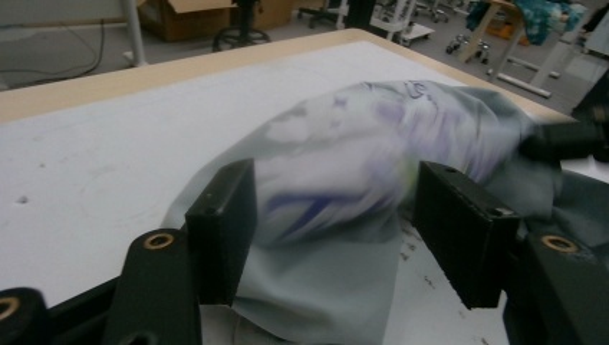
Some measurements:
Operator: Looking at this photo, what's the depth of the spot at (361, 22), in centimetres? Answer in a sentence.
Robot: Along the camera's viewing axis, the spot at (361, 22) is 130.2 centimetres out.
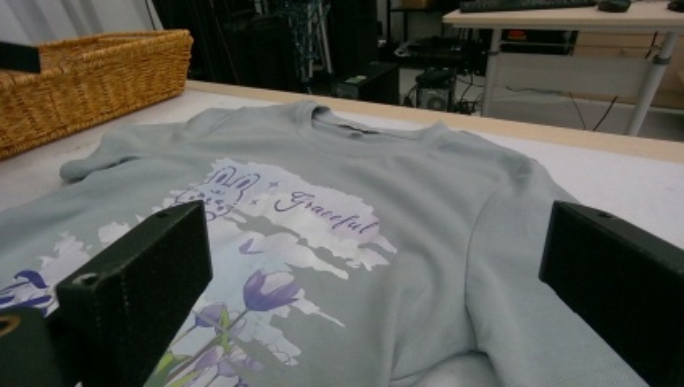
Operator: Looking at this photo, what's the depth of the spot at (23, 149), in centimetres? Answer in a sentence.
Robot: Along the camera's viewing axis, the spot at (23, 149) is 41.2 centimetres out.
